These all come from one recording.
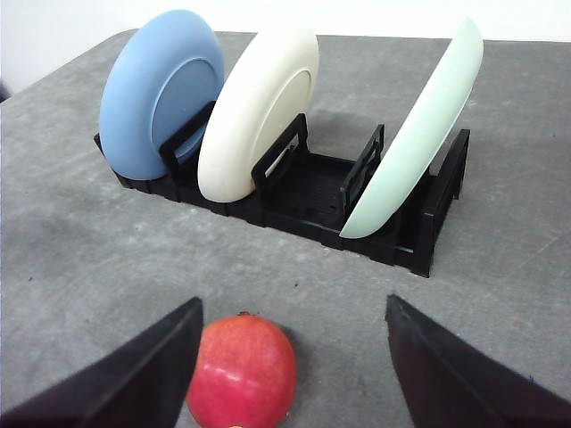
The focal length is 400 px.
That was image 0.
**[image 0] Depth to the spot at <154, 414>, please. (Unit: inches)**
Roughly 3.6 in.

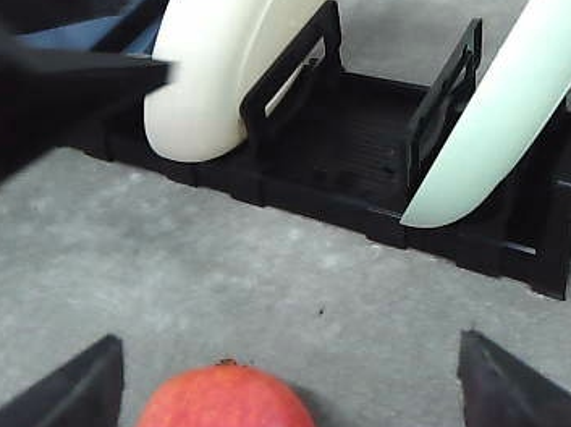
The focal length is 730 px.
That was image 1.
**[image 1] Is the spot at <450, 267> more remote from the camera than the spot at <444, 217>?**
yep

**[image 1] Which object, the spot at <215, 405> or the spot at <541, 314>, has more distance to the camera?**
Probably the spot at <541, 314>.

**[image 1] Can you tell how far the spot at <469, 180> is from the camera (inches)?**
Around 11.2 in.

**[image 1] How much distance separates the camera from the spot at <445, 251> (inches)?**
14.9 in or so.

